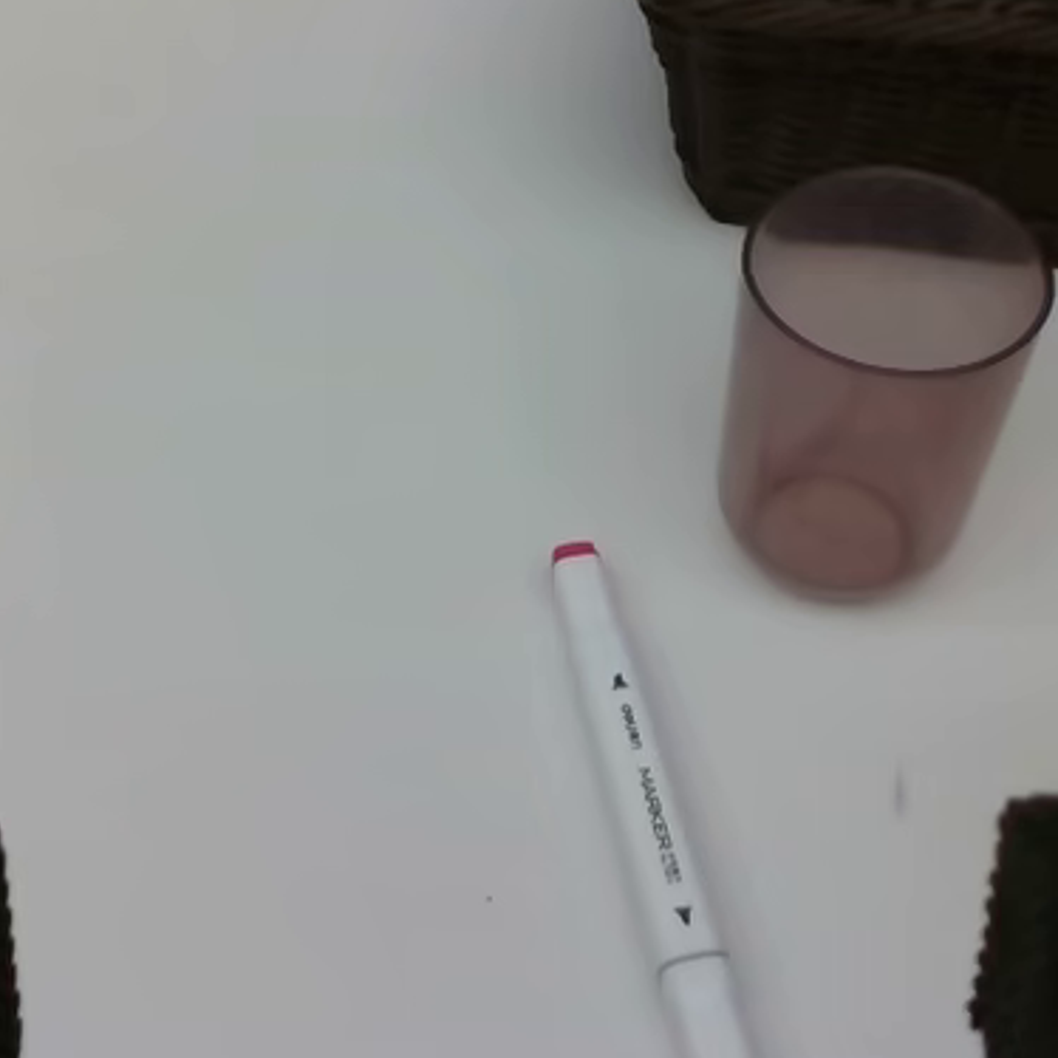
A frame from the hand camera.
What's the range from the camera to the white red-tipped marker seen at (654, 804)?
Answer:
36.1 cm
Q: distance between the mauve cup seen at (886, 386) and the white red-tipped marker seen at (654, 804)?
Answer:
9.9 cm
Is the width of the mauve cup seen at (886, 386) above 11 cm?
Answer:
no
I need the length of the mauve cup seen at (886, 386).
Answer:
10.0 cm
